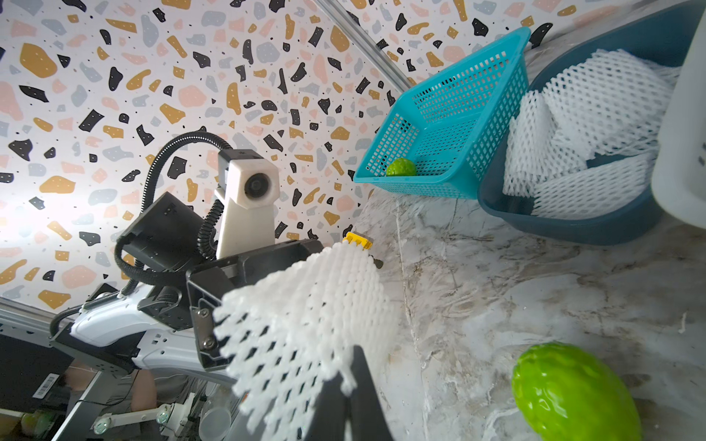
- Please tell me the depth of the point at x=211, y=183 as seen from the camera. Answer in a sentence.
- As far as I can tell, the point at x=211, y=183 is 68.6 centimetres from the camera.
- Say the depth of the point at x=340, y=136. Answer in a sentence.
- Along the camera's viewing axis, the point at x=340, y=136 is 78.7 centimetres out.
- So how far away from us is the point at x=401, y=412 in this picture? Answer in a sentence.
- The distance from the camera to the point at x=401, y=412 is 34.2 centimetres.
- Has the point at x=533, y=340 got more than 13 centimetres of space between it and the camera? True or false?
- true
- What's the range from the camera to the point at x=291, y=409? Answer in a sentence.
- Measured from the camera, the point at x=291, y=409 is 8.1 centimetres away.
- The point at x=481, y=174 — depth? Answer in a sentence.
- The camera is separated from the point at x=481, y=174 by 37.9 centimetres.
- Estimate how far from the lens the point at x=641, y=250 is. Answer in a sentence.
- The z-distance from the camera to the point at x=641, y=250 is 23.1 centimetres.
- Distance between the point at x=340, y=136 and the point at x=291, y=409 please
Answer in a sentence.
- Between the point at x=340, y=136 and the point at x=291, y=409, the distance is 76.8 centimetres.
